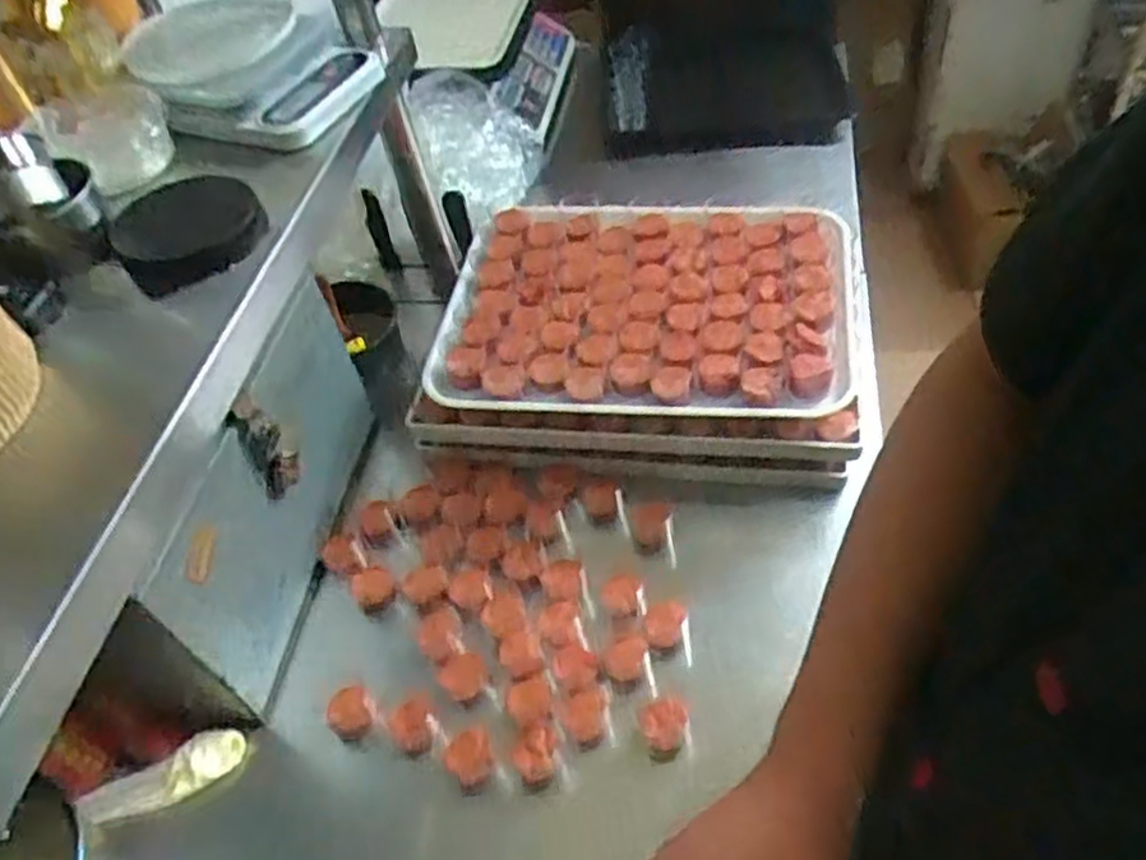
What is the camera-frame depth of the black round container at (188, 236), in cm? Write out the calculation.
Edges: (121, 264), (257, 196)
Physical span across the view ≈ 12.0 cm
Apparent span = √((257 - 121)² + (264 - 196)²) = 152 px
Focal length ≈ 870 px
Distance = focal length × physical span / apparent span = 870 × 12.0 / 152 = 68.7 cm
